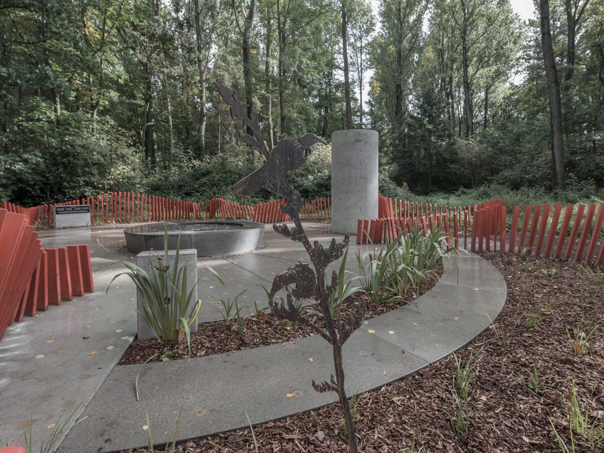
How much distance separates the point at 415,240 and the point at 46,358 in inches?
146

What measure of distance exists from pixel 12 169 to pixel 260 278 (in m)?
13.5

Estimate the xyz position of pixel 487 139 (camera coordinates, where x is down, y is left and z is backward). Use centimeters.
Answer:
(-615, -1316, -2341)

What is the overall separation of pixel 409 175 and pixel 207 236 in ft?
74.8

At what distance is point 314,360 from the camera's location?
2.30m

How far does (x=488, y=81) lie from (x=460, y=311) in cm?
3789

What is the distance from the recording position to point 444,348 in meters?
2.46

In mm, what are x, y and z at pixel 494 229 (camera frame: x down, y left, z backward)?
(57, -3783, -6506)

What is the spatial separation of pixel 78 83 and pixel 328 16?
16.6m

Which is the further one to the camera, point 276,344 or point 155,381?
point 276,344

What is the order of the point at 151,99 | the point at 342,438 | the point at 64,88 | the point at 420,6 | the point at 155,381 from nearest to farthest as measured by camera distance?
the point at 342,438 < the point at 155,381 < the point at 64,88 < the point at 151,99 < the point at 420,6

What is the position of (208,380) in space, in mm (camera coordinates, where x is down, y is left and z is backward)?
(976, 592, -2063)

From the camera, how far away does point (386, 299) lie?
3539mm

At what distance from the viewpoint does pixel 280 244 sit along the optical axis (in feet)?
24.3

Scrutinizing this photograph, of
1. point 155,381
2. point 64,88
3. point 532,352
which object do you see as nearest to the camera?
point 155,381

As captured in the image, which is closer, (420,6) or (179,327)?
(179,327)

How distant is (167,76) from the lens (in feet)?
67.2

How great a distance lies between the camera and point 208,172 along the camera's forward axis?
758 inches

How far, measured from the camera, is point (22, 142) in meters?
20.2

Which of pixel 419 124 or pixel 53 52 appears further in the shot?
pixel 419 124

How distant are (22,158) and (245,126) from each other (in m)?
15.8

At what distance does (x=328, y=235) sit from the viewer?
8353 millimetres

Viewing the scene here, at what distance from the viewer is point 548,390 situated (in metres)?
1.95
